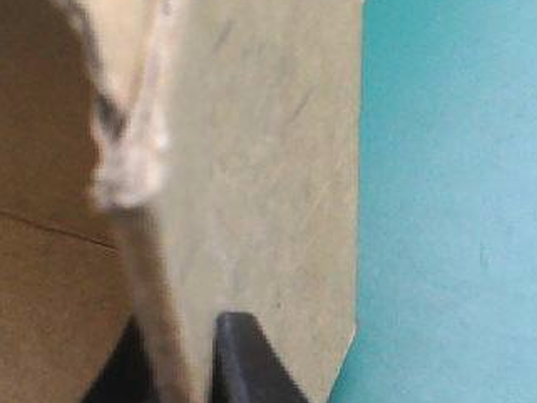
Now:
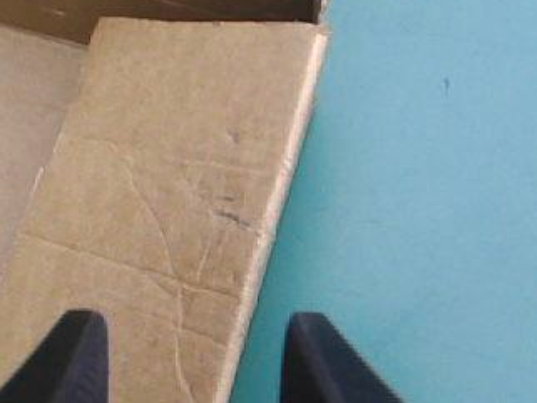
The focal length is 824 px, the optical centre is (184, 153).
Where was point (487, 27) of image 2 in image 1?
out of view
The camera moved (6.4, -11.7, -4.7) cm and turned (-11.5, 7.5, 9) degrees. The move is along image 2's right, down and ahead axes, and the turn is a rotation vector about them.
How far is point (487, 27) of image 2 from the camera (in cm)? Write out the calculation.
Same point in image 1: out of view, so can't triangulate
Depth ≈ 34.2 cm
